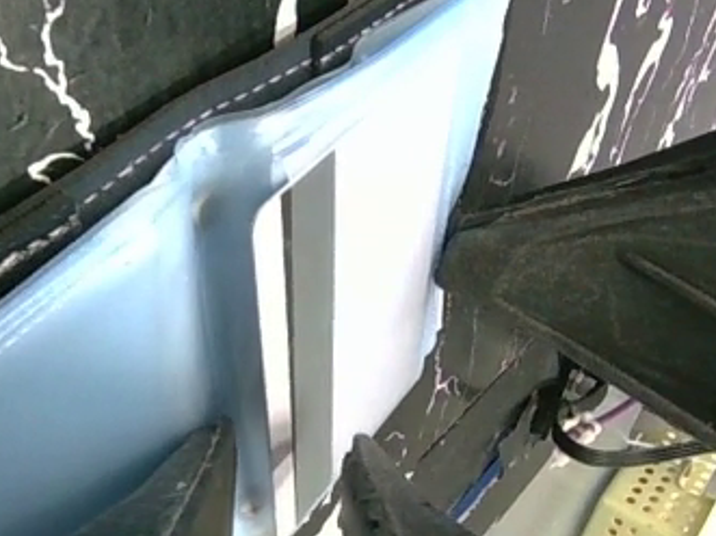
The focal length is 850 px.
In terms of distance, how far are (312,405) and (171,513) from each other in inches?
2.18

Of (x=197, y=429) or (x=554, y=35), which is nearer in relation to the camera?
(x=197, y=429)

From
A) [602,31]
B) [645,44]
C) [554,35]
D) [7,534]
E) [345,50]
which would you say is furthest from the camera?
[645,44]

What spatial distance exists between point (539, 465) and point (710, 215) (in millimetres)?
303

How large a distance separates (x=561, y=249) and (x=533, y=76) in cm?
5.8

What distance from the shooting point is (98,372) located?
0.105 meters

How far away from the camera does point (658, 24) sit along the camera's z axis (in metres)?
0.280

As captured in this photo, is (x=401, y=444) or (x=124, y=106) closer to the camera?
(x=124, y=106)

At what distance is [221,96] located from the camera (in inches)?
4.43

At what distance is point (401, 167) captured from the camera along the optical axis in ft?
0.473

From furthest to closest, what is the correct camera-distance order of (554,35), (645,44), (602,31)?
(645,44), (602,31), (554,35)

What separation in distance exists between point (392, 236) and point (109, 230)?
6.5 cm

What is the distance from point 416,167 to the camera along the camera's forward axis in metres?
0.150

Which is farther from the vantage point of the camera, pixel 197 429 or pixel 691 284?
pixel 691 284

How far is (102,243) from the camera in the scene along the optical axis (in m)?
0.098

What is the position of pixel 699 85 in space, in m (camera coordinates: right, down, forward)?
(0.142, -0.075, 0.371)

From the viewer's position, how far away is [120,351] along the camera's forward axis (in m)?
0.108

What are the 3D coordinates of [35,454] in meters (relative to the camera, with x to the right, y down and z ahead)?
(-0.040, 0.023, 0.101)

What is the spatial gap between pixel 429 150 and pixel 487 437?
20.7 cm

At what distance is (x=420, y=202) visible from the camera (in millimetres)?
158

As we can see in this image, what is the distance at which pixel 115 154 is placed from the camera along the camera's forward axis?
0.101 metres

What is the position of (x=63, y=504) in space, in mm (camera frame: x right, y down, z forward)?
(-39, 32, 109)
